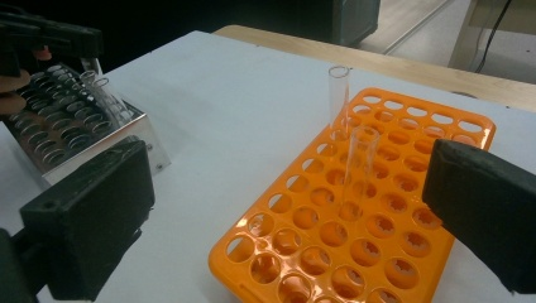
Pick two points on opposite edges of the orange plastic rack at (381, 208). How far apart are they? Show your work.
True span ≈ 12.3 cm
Opposite edges: (280, 178), (452, 242)
Apparent span = sqrt((452 - 280)^2 + (242 - 178)^2) = 184 px
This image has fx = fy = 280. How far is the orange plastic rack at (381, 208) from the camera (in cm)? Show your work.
Distance = focal length * true span / apparent span = 280 * 12.3 / 184 = 18.7 cm
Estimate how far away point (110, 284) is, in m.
0.23
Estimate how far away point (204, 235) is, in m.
0.25
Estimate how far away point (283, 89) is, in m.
0.41
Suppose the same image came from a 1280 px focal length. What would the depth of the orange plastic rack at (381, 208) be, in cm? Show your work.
Distance = focal length * true span / apparent span = 1280 * 12.3 / 184 = 85.6 cm
